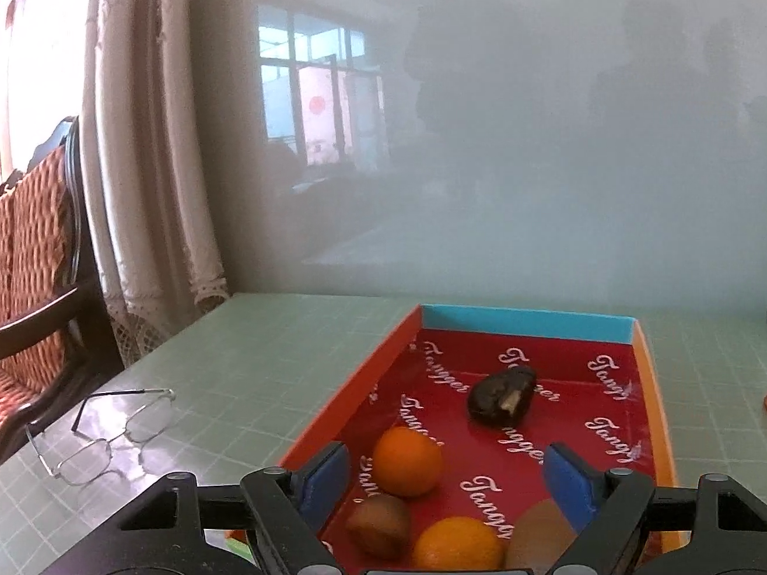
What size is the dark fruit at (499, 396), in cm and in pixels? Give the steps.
Physical size ≈ 4.0 cm
Edges: (491, 426), (508, 368)
Size in pixels = √((508 - 491)² + (426 - 368)²) = 60 px
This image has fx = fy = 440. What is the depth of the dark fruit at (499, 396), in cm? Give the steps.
Distance = focal length × physical size / size in pixels = 440 × 4.0 / 60 = 29.3 cm
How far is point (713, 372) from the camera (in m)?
0.323
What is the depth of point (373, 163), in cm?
49.7
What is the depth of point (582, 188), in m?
0.437
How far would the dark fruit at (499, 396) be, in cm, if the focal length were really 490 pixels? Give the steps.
Distance = focal length × physical size / size in pixels = 490 × 4.0 / 60 = 32.7 cm
